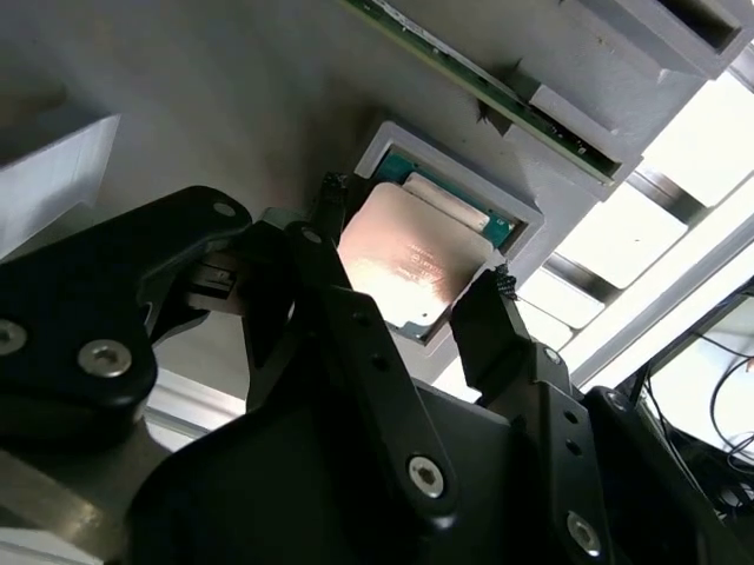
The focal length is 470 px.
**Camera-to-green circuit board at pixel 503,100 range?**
~11.3 cm

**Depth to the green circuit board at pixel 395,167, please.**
~13.2 cm

